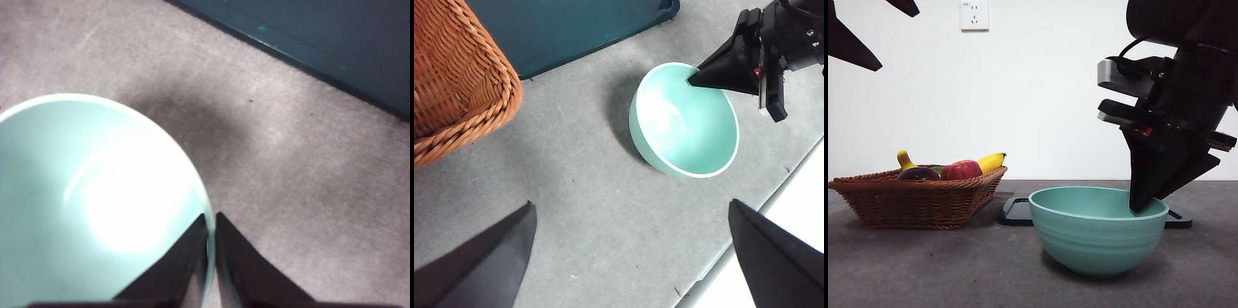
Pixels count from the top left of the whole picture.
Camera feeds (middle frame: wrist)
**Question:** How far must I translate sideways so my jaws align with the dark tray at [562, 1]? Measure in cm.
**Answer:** 8.3 cm left.

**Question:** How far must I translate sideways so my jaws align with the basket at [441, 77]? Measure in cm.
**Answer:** 16.8 cm left.

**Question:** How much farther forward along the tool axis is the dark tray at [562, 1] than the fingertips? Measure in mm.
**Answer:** The dark tray at [562, 1]: 310 mm.

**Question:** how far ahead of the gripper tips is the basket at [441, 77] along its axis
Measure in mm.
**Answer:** About 187 mm.

